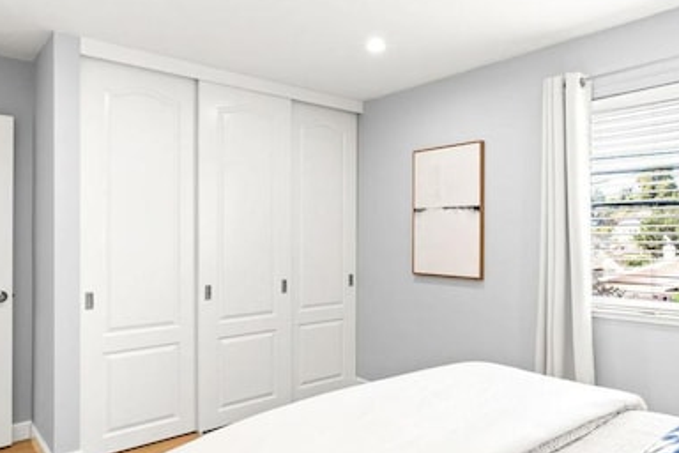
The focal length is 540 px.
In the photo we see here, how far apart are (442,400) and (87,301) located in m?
2.27

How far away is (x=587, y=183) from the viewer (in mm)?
2843

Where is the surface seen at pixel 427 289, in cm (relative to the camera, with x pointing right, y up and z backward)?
(65, -46, -388)

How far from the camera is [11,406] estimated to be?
349 cm

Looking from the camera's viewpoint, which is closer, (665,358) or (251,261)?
(665,358)

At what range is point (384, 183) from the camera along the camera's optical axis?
4.24 m

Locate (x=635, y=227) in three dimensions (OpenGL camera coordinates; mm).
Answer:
(1574, -6, -2746)

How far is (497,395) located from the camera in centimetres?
196

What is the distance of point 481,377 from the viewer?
7.18 feet

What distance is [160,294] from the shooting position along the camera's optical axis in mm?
3484

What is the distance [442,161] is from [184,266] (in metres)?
1.89

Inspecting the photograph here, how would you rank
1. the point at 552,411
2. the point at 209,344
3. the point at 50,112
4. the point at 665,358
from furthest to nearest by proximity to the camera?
the point at 209,344, the point at 50,112, the point at 665,358, the point at 552,411

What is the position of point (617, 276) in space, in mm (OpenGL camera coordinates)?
(1513, -275, -2807)

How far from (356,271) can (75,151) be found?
7.44ft

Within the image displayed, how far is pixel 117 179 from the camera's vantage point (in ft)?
10.9

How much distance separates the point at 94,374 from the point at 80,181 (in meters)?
1.13

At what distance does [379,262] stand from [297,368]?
104 cm

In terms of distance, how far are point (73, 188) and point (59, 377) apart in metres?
1.05

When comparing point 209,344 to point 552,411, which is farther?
point 209,344

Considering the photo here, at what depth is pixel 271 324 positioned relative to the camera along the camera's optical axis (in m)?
3.97

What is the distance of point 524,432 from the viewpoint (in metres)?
1.57

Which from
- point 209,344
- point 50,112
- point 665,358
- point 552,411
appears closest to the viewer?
point 552,411

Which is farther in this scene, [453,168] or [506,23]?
[453,168]
